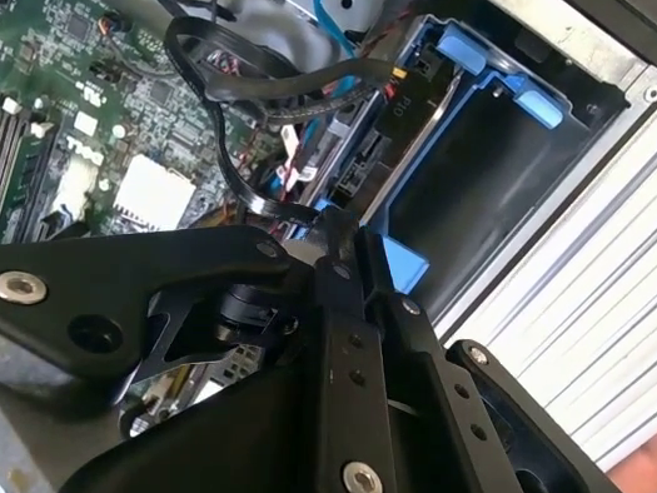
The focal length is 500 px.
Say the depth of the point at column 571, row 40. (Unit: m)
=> 0.146
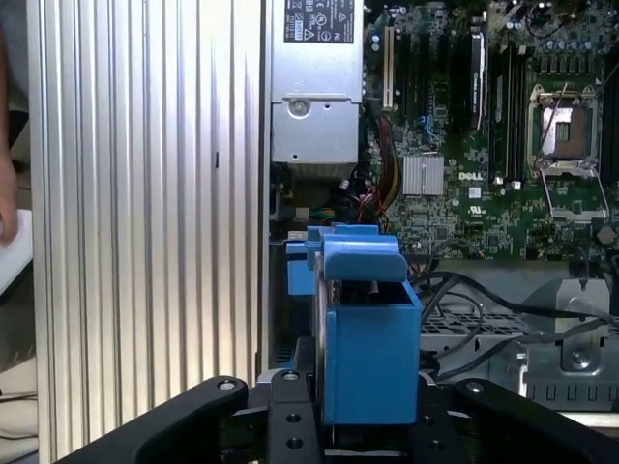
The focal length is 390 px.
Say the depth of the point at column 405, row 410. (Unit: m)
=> 0.092
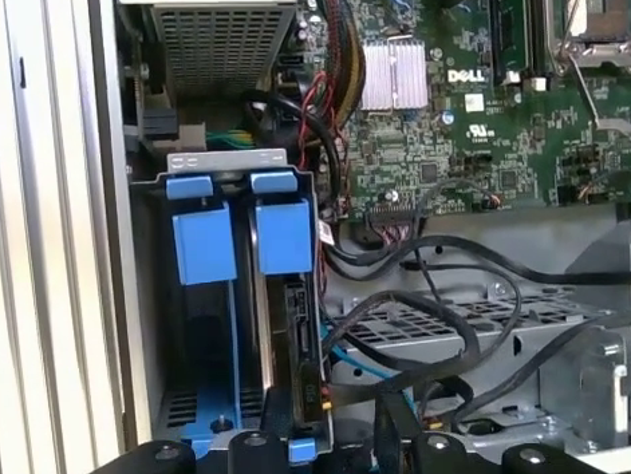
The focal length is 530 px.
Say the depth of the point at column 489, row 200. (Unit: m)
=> 0.351
